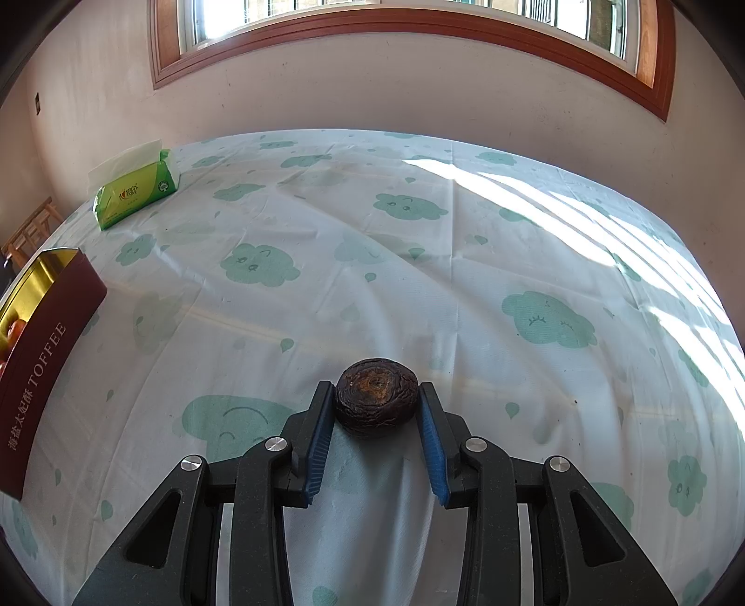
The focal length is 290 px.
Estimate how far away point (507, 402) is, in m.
0.124
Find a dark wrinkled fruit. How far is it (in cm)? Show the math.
Position in the image: (376, 392)
Edge pixels: (335, 398), (417, 398)
Size in pixels = 417 - 335 = 82 px
Real size ≈ 3.2 cm
Depth = focal length * real size / size in pixels = 290 * 3.2 / 82 = 11.3 cm
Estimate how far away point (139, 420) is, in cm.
11.1
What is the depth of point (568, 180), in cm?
33.6
